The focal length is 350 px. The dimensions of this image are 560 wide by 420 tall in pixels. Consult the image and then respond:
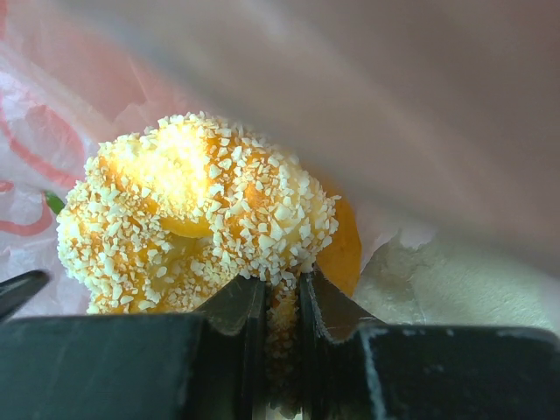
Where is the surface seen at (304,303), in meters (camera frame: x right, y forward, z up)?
(0.005, 0.092, -0.023)

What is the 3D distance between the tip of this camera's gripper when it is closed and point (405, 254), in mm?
75

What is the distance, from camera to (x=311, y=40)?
20.2cm

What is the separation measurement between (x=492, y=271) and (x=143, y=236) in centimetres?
15.8

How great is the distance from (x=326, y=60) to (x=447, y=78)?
0.221 feet

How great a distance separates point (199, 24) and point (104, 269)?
202 millimetres

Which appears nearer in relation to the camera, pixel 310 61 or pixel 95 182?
pixel 95 182

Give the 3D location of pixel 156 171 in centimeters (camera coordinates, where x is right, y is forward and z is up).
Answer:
(-4.0, 10.5, 1.3)

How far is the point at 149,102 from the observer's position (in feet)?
0.908

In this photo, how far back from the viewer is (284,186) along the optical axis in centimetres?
9.9

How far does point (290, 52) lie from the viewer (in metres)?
0.210

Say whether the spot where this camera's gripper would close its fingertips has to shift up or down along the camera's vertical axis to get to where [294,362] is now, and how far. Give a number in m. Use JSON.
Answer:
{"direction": "down", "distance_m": 0.024}

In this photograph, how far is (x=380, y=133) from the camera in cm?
18.7

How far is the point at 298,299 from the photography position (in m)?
0.090

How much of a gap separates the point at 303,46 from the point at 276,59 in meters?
0.020

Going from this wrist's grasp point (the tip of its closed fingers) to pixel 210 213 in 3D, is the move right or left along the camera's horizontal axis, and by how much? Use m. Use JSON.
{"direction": "left", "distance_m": 0.020}

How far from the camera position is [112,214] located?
109 mm

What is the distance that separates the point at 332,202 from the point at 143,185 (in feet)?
0.196

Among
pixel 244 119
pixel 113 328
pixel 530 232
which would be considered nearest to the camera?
pixel 113 328

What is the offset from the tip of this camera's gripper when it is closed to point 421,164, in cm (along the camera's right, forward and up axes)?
(7.1, 2.9, 4.4)

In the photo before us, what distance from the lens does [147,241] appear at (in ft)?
0.364

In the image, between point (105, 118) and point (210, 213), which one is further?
point (105, 118)

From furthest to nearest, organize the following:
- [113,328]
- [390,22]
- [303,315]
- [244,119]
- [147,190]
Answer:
1. [244,119]
2. [390,22]
3. [147,190]
4. [303,315]
5. [113,328]

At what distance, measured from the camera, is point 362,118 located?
191 millimetres

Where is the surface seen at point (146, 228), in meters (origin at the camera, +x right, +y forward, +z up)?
(-0.044, 0.109, -0.004)

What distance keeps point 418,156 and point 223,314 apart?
139mm

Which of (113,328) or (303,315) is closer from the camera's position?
(113,328)
